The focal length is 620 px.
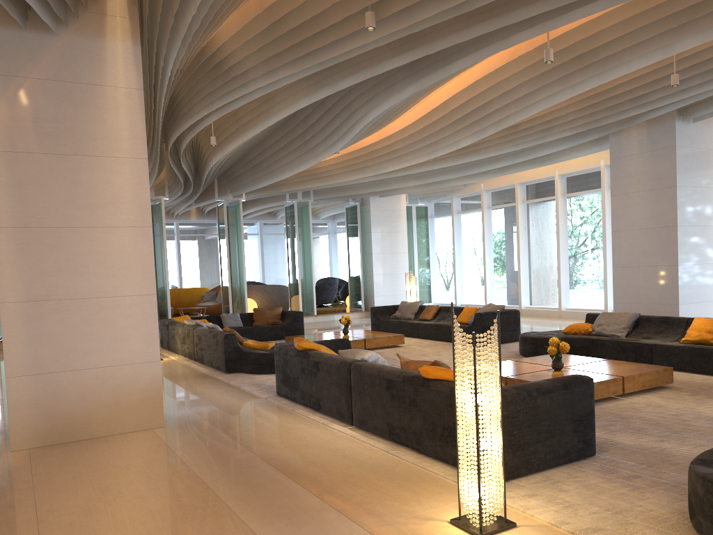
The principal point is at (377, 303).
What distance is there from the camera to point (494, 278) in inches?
689

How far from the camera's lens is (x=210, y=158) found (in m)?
11.5

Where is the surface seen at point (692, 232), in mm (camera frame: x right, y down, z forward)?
(5080, -1144, 9972)

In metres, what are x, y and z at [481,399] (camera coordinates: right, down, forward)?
(0.53, 0.49, 3.15)

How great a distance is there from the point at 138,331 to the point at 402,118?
276 inches

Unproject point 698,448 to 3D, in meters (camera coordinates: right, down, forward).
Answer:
(2.28, 1.04, 4.39)

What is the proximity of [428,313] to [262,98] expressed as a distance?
228 inches

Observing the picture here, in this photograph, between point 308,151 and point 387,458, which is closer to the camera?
point 387,458

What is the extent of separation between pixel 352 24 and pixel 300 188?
9914 millimetres

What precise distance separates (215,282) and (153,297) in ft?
59.5

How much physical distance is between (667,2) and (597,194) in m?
8.54

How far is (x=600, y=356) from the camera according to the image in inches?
330

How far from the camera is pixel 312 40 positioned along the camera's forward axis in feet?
20.0

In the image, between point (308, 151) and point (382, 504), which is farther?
point (308, 151)

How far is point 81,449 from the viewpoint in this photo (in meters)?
5.15

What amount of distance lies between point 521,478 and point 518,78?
5.93 m

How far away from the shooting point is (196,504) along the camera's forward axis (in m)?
3.78

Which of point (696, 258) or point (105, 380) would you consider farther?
point (696, 258)

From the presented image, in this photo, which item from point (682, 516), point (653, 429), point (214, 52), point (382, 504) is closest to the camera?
point (682, 516)

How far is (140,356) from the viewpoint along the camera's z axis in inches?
224

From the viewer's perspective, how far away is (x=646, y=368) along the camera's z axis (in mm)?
6500

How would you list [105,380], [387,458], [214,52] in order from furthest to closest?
[214,52] > [105,380] > [387,458]

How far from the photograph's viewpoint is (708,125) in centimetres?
1013
